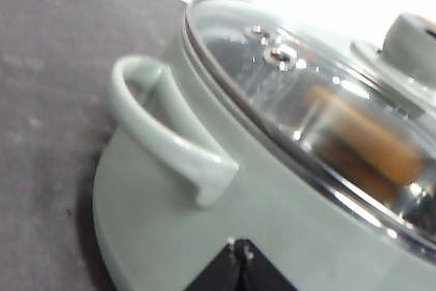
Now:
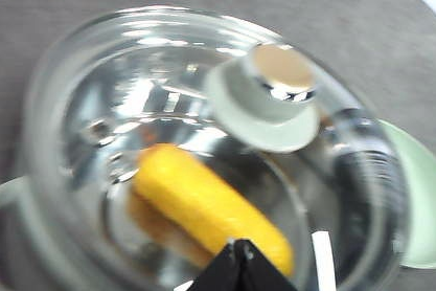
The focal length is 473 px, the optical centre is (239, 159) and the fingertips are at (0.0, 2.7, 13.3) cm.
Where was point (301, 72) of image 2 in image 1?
out of view
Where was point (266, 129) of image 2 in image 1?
[416, 87]
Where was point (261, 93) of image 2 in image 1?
[427, 39]
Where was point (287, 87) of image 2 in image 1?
out of view
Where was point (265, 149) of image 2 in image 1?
[418, 99]
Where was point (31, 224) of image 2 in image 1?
[173, 96]
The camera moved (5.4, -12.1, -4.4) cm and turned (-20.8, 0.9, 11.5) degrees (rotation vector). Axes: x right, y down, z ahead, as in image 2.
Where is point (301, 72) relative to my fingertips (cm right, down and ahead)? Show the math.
In image 1: out of view, so can't triangulate
Depth ≈ 25.5 cm
Right of the camera = (x − centre x) × depth / focal length = (301 − 239) × 25.5 / 473 = 3.3 cm
Down from the camera = (y − centre y) × depth / focal length = (72 − 159) × 25.5 / 473 = -4.7 cm
Offset = (right, down, depth) − fingertips = (3.3, -4.7, 25.5) − (0.0, 2.7, 13.3) = (3.3, -7.4, 12.2) cm
Would the fingertips close on that exact spot? no
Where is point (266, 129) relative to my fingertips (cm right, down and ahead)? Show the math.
In image 1: (416, 87)
Lens distortion: small
Corrected for the turn = (416, 87) rotated by (20.8, -0.9, -11.5) degrees = (394, -147)
Disparity in y = -147 − 129 = -276 px
Pixels from centre = -147 − 159 = -306 px
Depth = (focal length × move down − pixels from centre × move ahead) / disparity = (473 × (-12.1) − (-306) × (-4.4)) / (-276) = (-5723.3 − 1346.4) / (-276) = -7069.7 / (-276) = 25.6 cm
Right of the camera = (x − centre x) × depth / focal length = (266 − 239) × 25.6 / 473 = 1.5 cm
Down from the camera = (y − centre y) × depth / focal length = (129 − 159) × 25.6 / 473 = -1.6 cm
Offset = (right, down, depth) − fingertips = (1.5, -1.6, 25.6) − (0.0, 2.7, 13.3) = (1.5, -4.3, 12.3) cm
Would the fingertips close on that exact spot? no
